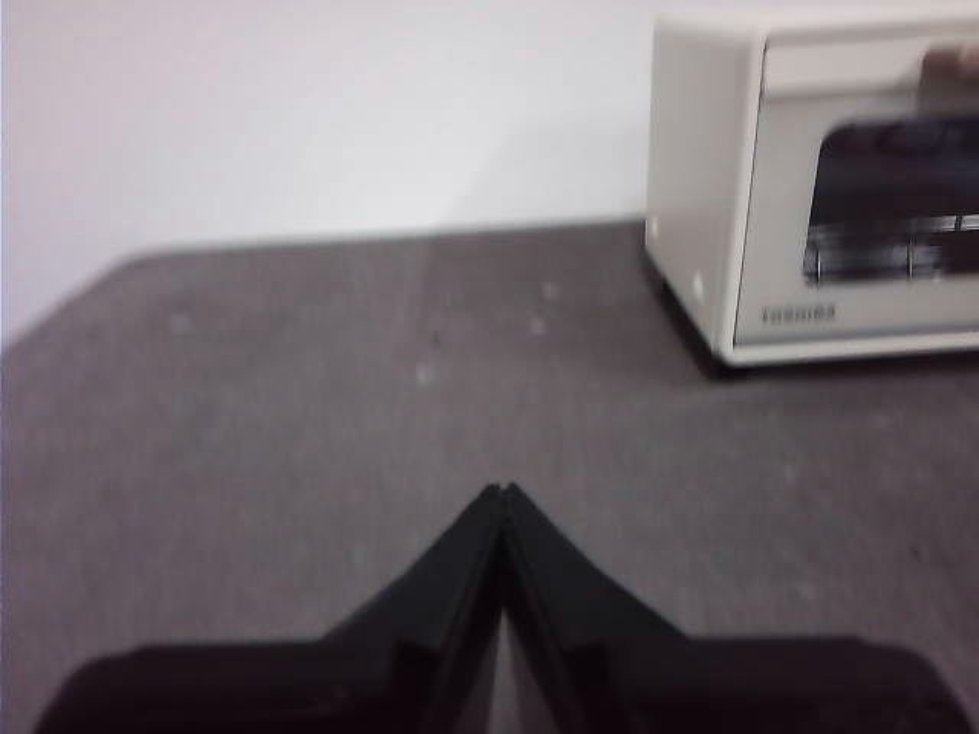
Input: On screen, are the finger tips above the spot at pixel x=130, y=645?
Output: Yes.
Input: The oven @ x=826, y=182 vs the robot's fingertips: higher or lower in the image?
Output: In the image, the oven @ x=826, y=182 appears higher than the robot's fingertips.
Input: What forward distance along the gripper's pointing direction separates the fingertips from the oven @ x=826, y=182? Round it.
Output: 26 centimetres forward.
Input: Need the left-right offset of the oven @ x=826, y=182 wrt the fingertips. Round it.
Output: About 16 centimetres to the right.
